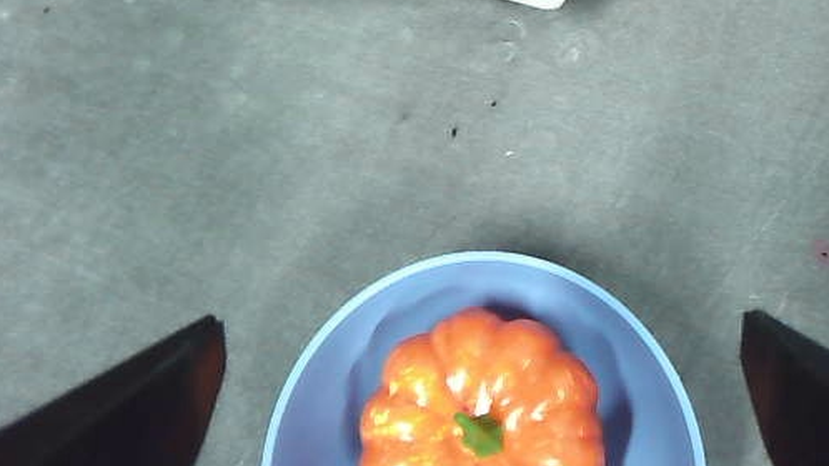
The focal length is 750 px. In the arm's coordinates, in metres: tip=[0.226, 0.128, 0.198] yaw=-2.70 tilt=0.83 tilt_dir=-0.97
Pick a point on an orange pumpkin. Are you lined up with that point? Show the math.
Orange pumpkin: pixel (481, 435)
Where the gripper would land if lowered straight down: (543, 419)
Gap right in the picture ≈ -0.018 m
Gap up in the picture ≈ -0.005 m
Picture right, in the arm's axes = (cos(yaw), sin(yaw)) = (cos(-2.70), sin(-2.70)) = (-0.904, -0.427)
Picture up, in the arm's axes = (-sin(yaw), cos(yaw)) = (0.427, -0.904)
Move = gap right × picture right + gap up × picture up = -0.018 × (-0.904, -0.427) + (-0.005) × (0.427, -0.904) = (0.014, 0.012) m
Target = tip + move = (0.226, 0.128) + (0.014, 0.012) = (0.240, 0.140) m
Length of the move = √(0.014² + 0.012²) = 0.018 m
Lined up (within 0.02 m)? 0.018 < 0.02, so yes
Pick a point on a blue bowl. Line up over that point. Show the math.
Blue bowl: pixel (328, 378)
Where the gripper would land if lowered straight down: (543, 419)
Gap right in the picture ≈ -0.074 m
Gap up in the picture ≈ 0.015 m
Picture right, in the arm's axes = (cos(yaw), sin(yaw)) = (cos(-2.70), sin(-2.70)) = (-0.904, -0.427)
Picture up, in the arm's axes = (-sin(yaw), cos(yaw)) = (0.427, -0.904)
Move = gap right × picture right + gap up × picture up = -0.074 × (-0.904, -0.427) + 0.015 × (0.427, -0.904) = (0.073, 0.018) m
Target = tip + move = (0.226, 0.128) + (0.073, 0.018) = (0.299, 0.146) m
Length of the move = √(0.073² + 0.018²) = 0.075 m
Lined up before the move (within 0.02 m)? 0.075 ≥ 0.02, so no
